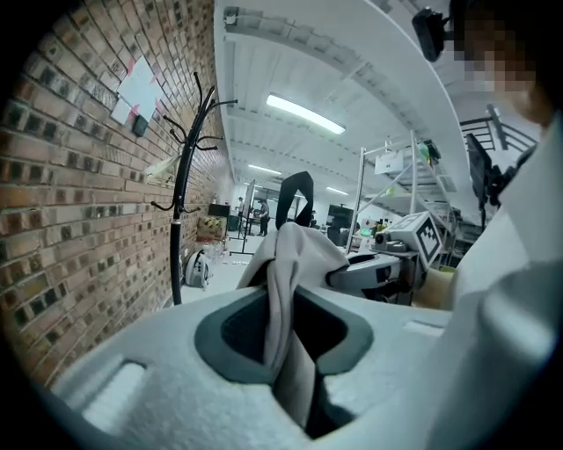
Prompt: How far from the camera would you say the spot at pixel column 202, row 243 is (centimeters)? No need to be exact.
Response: 193 centimeters

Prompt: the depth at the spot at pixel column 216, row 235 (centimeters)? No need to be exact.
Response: 202 centimeters

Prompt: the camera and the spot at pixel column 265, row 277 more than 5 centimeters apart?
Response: yes

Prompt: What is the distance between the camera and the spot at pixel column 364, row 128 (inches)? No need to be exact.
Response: 75 inches

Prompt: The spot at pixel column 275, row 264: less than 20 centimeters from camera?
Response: yes

